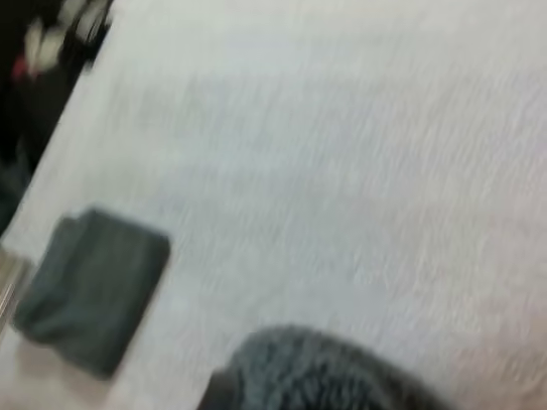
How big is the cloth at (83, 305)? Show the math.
Physical span ~ 14.6 cm
Edges: (60, 353), (124, 220)
Span in pixels = sqrt((124 - 60)**2 + (353 - 220)**2) = 148 px
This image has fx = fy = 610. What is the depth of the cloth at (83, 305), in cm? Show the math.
Depth = focal length * physical span / span in pixels = 610 * 14.6 / 148 = 60.2 cm
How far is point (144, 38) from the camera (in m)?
0.73
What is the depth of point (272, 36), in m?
0.63
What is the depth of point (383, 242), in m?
0.50
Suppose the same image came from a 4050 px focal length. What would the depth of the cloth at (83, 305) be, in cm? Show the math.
Depth = focal length * physical span / span in pixels = 4050 * 14.6 / 148 = 399.5 cm
